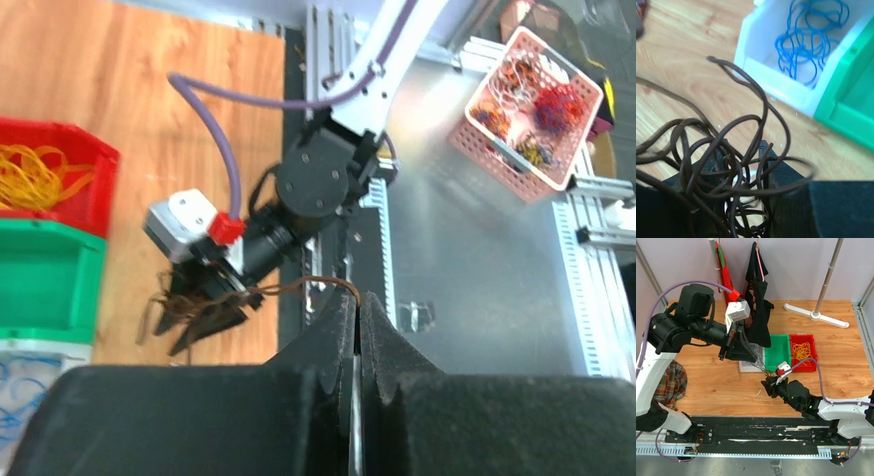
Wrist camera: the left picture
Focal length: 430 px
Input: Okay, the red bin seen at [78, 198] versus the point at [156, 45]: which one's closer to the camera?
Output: The red bin seen at [78, 198] is closest.
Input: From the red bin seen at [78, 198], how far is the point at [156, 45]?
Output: That's roughly 27.4 centimeters.
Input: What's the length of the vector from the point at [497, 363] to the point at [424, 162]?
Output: It's about 34.7 centimeters.
